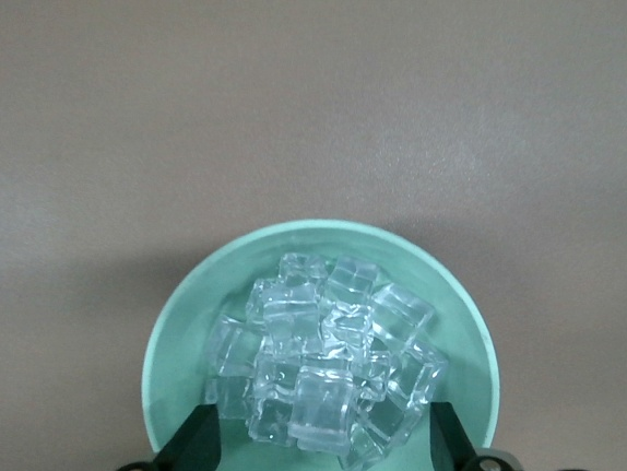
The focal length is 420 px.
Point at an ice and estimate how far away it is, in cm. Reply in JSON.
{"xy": [321, 414], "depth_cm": 18.4}
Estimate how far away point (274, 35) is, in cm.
19.6
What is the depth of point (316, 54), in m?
0.20
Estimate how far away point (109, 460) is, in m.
0.22
